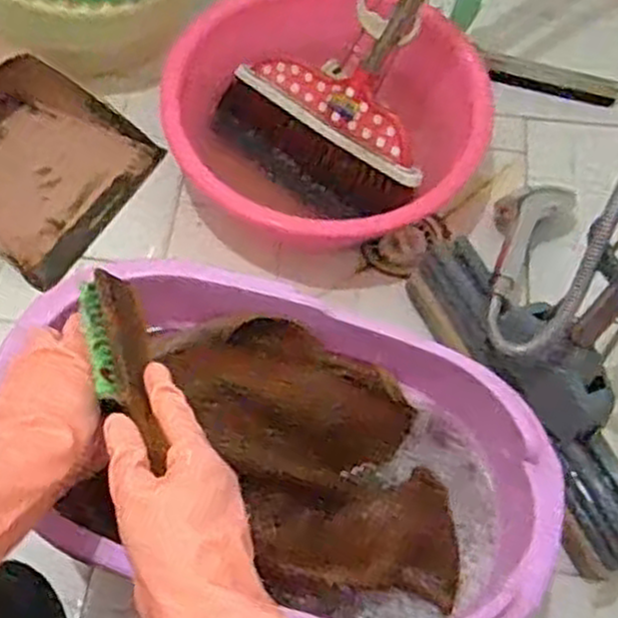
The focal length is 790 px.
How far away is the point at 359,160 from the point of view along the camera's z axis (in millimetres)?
977

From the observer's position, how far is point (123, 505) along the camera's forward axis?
0.453m

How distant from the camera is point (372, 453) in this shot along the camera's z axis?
70.4 cm

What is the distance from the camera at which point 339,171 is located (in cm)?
99.2

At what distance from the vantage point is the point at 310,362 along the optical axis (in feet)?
2.327

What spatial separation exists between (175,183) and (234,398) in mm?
489

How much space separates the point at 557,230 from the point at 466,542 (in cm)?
49.0

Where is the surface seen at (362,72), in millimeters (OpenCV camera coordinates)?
(62, -284, 966)

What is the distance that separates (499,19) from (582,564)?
0.832 meters

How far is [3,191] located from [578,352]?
0.740m

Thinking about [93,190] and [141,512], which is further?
[93,190]

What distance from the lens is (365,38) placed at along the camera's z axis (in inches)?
39.00

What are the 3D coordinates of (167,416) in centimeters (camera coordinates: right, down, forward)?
(-9.1, 6.9, 50.1)

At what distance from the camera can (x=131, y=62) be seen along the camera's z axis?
116.3 centimetres

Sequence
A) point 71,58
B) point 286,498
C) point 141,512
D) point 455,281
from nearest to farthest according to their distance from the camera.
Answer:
point 141,512 → point 286,498 → point 455,281 → point 71,58

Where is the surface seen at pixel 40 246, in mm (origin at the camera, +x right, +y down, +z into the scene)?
(-348, -81, 1000)

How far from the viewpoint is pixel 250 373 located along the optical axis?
69.7cm

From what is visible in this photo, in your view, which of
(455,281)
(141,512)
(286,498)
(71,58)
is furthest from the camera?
(71,58)

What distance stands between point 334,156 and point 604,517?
0.511 metres

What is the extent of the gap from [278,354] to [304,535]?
159mm

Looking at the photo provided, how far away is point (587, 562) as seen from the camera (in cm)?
81.6

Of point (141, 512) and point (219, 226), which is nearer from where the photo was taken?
point (141, 512)

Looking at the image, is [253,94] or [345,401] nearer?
[345,401]
